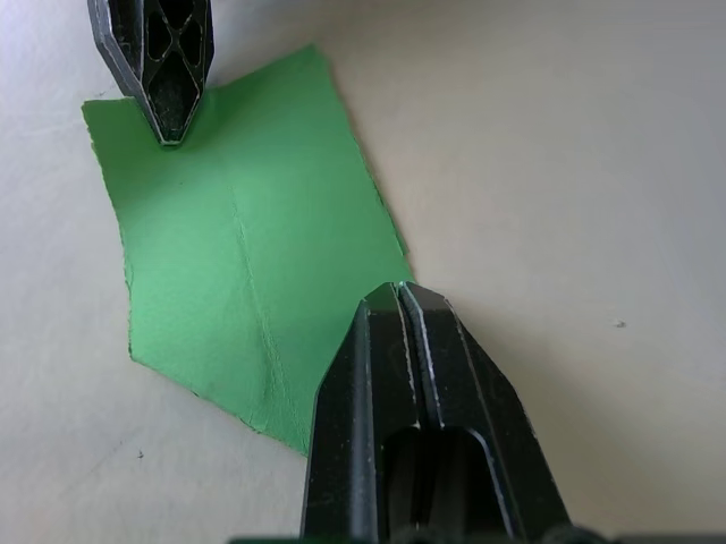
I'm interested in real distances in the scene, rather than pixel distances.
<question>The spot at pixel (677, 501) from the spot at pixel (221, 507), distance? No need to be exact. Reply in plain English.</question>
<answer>0.09 meters or so.</answer>
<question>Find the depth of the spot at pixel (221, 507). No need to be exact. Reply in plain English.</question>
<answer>0.09 meters from the camera.</answer>
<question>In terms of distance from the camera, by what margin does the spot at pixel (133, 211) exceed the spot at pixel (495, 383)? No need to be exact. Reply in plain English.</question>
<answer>It's 0.06 meters deeper.</answer>
